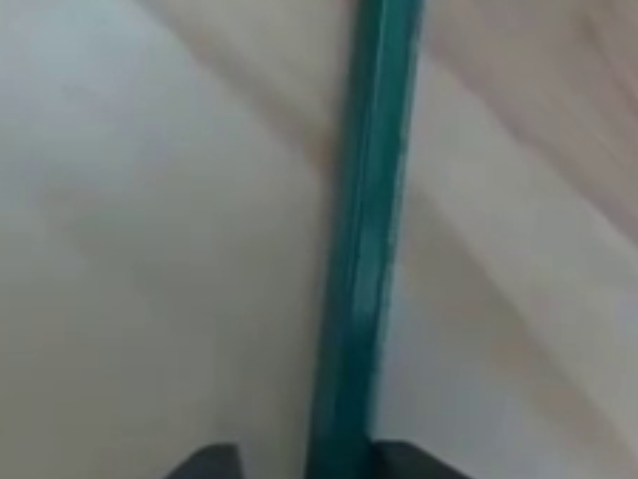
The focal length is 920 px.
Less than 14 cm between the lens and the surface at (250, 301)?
yes

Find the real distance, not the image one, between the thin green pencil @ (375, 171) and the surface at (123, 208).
They're about 2.7 cm apart.

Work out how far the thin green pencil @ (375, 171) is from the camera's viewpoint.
9.9 cm.

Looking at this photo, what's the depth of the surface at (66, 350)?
I'd estimate 9.6 cm.

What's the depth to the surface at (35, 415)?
Maybe 9.6 cm.

